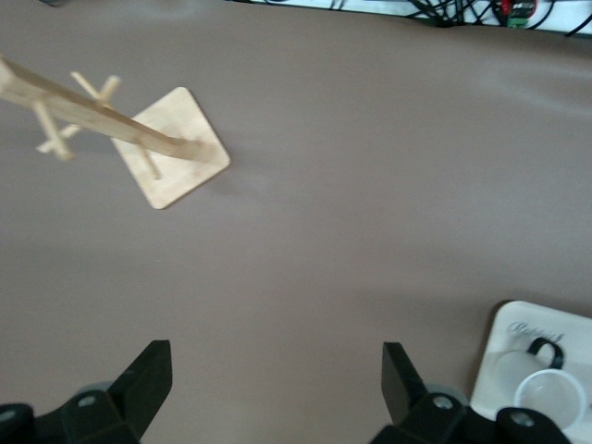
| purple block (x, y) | not in this picture |
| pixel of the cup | 545,393 |
